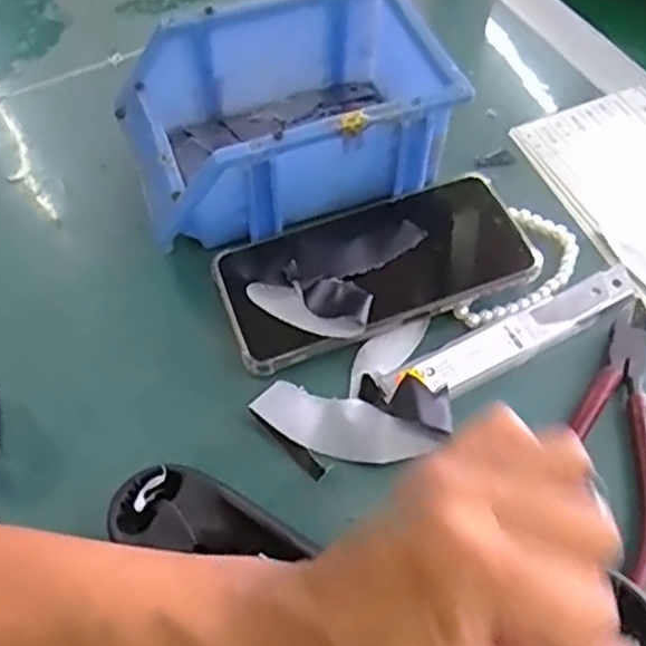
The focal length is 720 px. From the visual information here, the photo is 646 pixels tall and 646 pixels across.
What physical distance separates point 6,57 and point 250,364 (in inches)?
12.63

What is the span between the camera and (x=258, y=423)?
1.173ft

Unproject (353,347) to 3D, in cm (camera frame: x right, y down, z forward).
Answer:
(1.6, 1.3, 38.0)

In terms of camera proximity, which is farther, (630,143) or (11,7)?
(11,7)

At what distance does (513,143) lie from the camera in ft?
1.532

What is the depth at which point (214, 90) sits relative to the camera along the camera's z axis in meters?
0.462

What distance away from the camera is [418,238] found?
0.398 metres

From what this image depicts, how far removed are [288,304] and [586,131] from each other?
9.36 inches

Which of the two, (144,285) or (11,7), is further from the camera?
(11,7)

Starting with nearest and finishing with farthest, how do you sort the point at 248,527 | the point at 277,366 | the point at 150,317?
the point at 248,527 < the point at 277,366 < the point at 150,317

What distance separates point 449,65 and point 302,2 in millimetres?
104

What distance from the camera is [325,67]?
47.6cm

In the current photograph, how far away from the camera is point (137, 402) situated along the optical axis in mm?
380

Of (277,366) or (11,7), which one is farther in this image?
(11,7)

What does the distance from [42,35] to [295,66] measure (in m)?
0.212

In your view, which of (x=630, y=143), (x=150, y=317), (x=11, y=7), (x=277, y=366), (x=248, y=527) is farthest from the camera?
(x=11, y=7)

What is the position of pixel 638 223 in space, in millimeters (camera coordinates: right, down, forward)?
(187, -59, 429)

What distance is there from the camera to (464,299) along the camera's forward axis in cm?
38.9

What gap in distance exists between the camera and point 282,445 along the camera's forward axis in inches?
13.84

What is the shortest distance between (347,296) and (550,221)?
13.8 centimetres

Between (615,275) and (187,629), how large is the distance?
11.69 inches

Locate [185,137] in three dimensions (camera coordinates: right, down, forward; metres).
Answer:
(-0.089, -0.119, 0.463)

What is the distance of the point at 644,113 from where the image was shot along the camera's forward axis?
18.79 inches
